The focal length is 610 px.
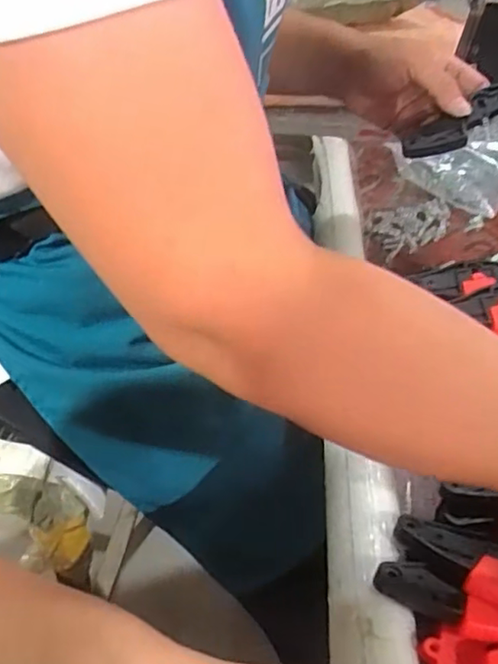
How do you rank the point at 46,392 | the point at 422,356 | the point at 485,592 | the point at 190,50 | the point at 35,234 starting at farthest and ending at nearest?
the point at 46,392
the point at 35,234
the point at 485,592
the point at 422,356
the point at 190,50

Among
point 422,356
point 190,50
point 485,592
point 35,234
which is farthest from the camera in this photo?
point 35,234

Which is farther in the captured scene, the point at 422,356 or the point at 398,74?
the point at 398,74

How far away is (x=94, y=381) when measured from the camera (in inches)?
17.13

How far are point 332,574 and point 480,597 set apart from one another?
86 millimetres

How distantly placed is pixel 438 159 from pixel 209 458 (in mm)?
432

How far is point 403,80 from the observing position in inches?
20.95

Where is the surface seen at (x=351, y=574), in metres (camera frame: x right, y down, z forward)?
(0.063, 0.148, 0.363)

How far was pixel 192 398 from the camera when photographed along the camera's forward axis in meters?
0.466

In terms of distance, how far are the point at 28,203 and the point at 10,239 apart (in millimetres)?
41

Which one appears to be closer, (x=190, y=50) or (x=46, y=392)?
(x=190, y=50)

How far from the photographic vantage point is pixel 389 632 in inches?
13.09

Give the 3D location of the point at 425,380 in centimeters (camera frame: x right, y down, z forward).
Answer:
(7.1, 2.0, 24.6)

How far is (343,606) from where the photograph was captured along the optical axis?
35.2 cm

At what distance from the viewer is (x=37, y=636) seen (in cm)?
23.6

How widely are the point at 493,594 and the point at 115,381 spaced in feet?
0.915

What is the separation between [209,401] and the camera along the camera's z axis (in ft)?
1.552

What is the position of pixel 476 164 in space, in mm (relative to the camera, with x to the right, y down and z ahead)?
(242, -176, 674)

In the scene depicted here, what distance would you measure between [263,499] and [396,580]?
196 mm

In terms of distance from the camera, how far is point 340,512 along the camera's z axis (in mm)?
397

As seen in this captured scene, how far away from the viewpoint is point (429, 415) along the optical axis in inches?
10.02

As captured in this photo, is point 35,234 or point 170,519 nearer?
point 35,234

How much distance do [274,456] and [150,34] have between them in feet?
1.209
